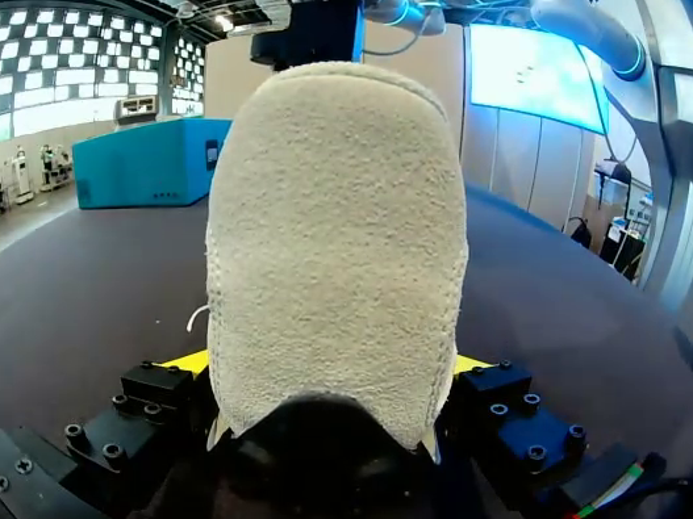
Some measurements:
<question>The spot at pixel 229,264 is how far from the camera? Tell me briefly.</question>
<answer>In this image, the depth of the spot at pixel 229,264 is roughly 2.2 inches.</answer>
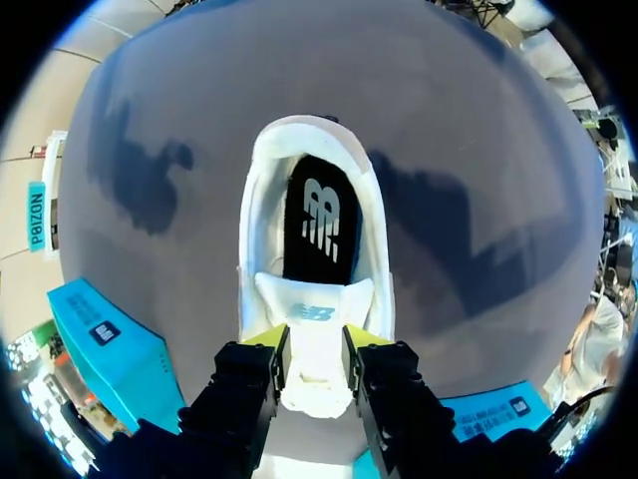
<question>The spot at pixel 255,139 is how far from the camera? Tell me briefly.</question>
<answer>In this image, the depth of the spot at pixel 255,139 is roughly 7.4 inches.</answer>
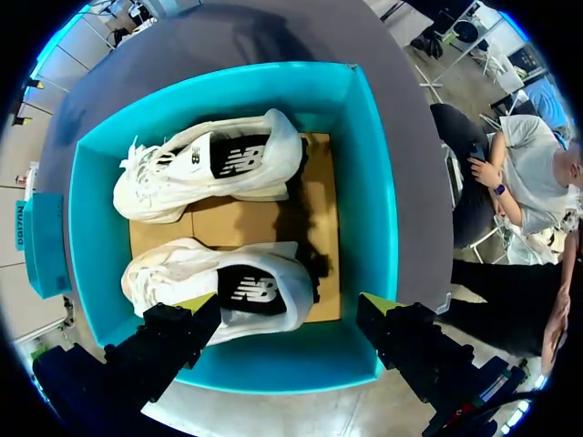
<question>The spot at pixel 259,272 is how far from the camera? Tell me briefly.</question>
<answer>In this image, the depth of the spot at pixel 259,272 is roughly 8.4 inches.</answer>
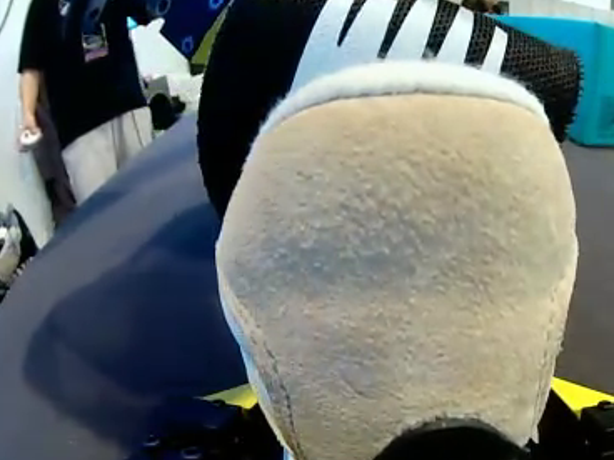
<question>The spot at pixel 593,349 is how far from the camera? Tell me briefly.</question>
<answer>In this image, the depth of the spot at pixel 593,349 is roughly 4.3 inches.</answer>
